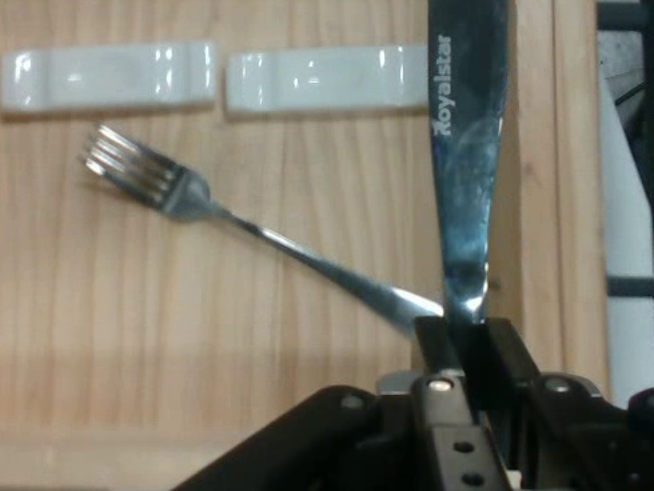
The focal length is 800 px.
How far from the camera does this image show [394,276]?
42.1 cm

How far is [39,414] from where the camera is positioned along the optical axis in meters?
0.42

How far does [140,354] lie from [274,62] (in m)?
0.17

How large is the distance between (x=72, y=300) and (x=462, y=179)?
0.30m

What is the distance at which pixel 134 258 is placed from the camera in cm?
42.7

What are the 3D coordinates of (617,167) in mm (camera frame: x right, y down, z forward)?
(151, -41, 421)

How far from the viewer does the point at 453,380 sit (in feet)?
0.46

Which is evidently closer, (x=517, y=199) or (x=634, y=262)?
(x=517, y=199)

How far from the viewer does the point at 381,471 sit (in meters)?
0.13

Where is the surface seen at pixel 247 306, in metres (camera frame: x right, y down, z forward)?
(-0.041, 0.032, 0.422)

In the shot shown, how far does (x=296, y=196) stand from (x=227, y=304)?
6.8cm

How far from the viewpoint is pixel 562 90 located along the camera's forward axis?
33.5 centimetres

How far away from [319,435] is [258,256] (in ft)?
1.00

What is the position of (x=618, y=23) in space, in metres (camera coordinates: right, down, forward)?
(0.150, -0.115, 0.414)

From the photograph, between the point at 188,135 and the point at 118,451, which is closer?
the point at 118,451

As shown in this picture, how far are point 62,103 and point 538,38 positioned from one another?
0.25 m

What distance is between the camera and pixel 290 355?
0.42m

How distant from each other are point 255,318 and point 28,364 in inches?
4.68

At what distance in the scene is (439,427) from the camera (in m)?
0.12

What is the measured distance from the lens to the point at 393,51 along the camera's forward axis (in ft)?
1.42

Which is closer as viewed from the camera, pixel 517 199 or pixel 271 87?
pixel 517 199
